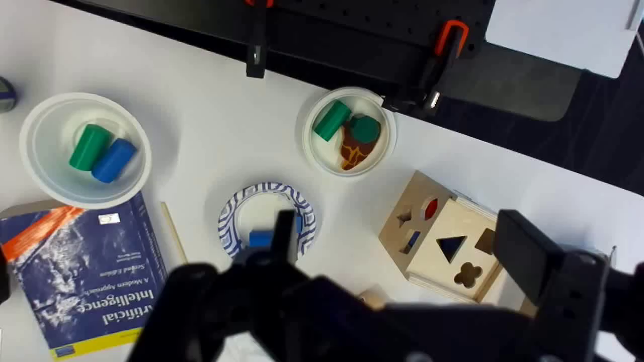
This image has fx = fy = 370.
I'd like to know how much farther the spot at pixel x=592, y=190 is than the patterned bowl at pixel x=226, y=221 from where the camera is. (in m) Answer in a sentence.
The spot at pixel x=592, y=190 sits 0.134 m further back.
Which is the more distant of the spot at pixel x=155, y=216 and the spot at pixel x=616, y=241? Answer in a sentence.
The farther one is the spot at pixel x=616, y=241.
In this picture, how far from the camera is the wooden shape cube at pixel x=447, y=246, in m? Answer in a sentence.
The camera is 0.542 m from the wooden shape cube at pixel x=447, y=246.
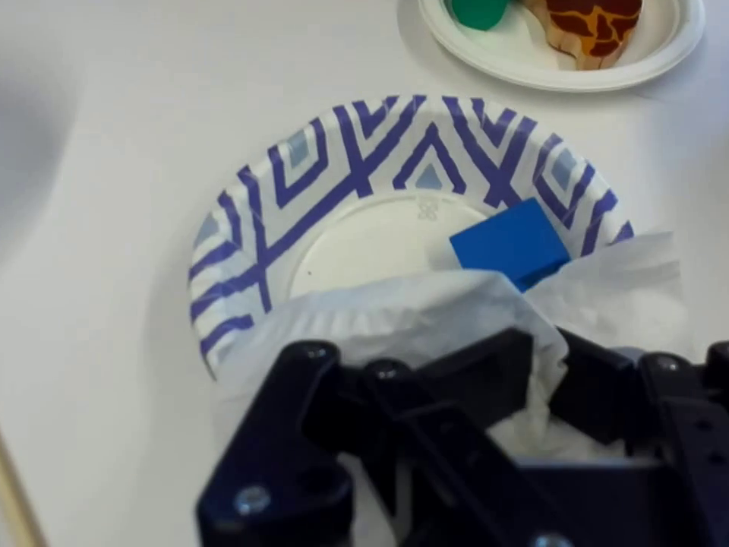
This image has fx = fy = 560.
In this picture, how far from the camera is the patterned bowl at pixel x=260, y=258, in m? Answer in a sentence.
The camera is 0.208 m from the patterned bowl at pixel x=260, y=258.
